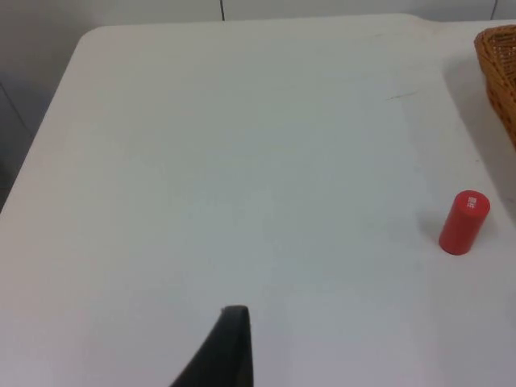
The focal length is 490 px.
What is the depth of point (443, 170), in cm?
53.4
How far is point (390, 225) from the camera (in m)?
0.487
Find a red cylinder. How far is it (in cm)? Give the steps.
Pixel: (463, 222)
Opposite edges: (448, 253), (478, 192)
Apparent size = √((478 − 448)² + (253 − 192)²) = 68 px
Physical size ≈ 6.4 cm
Distance = focal length × physical size / apparent size = 490 × 6.4 / 68 = 46.1 cm
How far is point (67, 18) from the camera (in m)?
0.754
